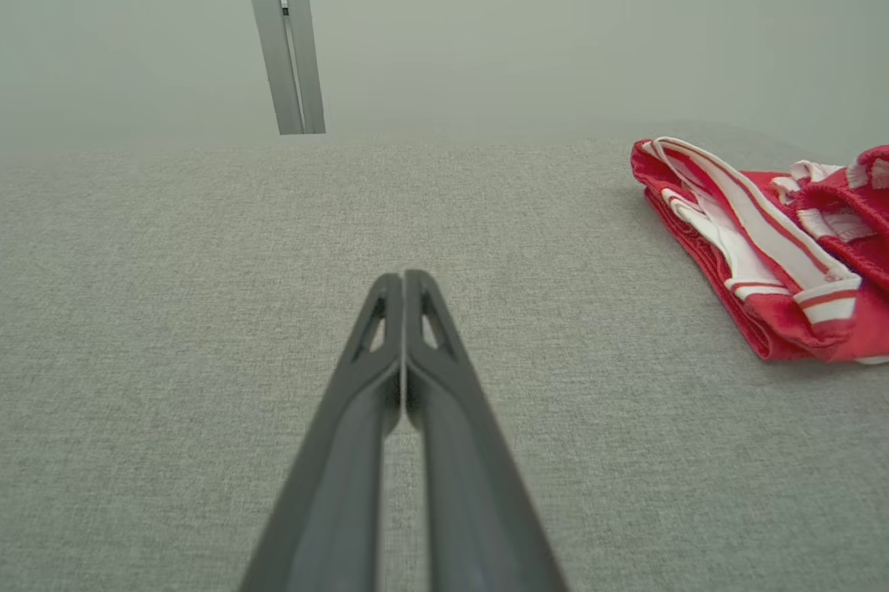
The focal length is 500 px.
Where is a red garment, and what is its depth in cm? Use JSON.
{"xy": [809, 312], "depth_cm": 20.9}
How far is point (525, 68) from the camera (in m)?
0.709
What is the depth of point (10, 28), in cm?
70.6
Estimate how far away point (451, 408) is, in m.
0.071
